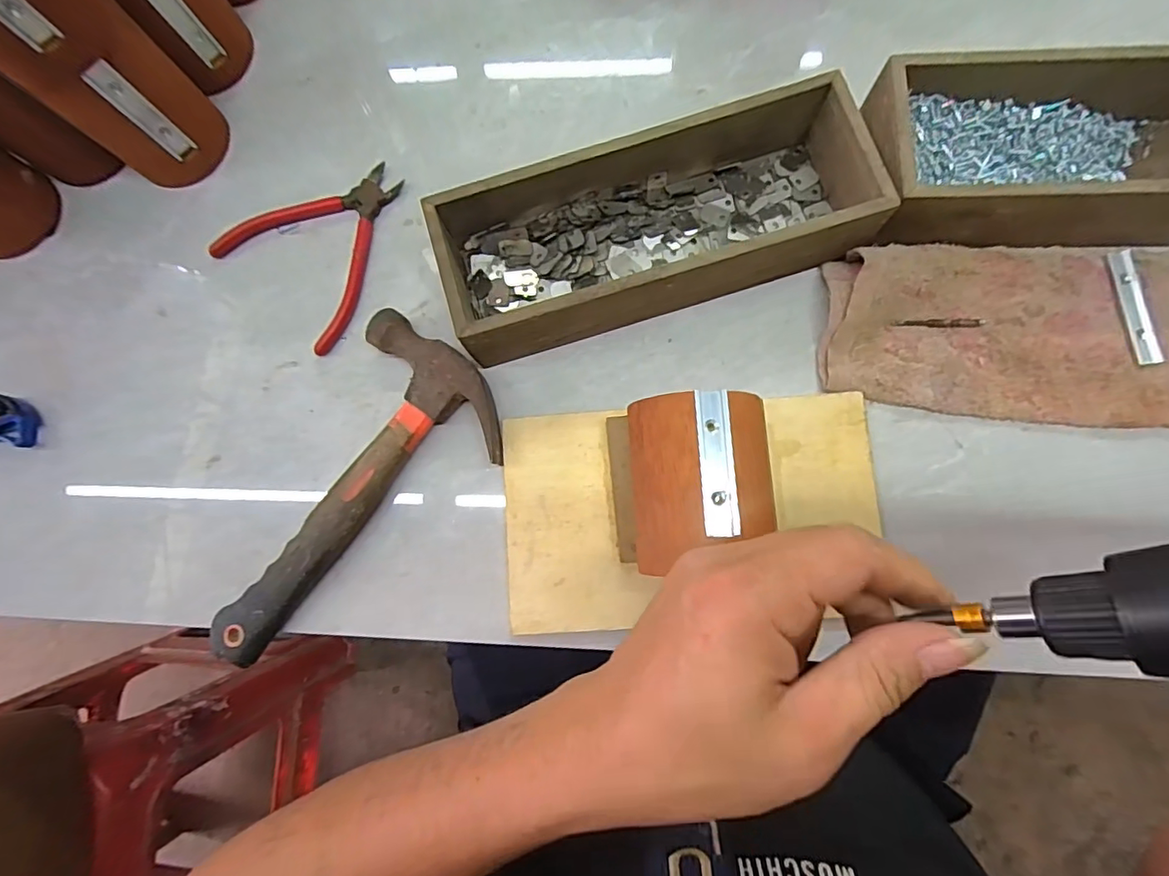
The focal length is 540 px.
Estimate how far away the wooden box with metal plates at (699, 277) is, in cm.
36.9
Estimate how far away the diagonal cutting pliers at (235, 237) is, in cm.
40.3
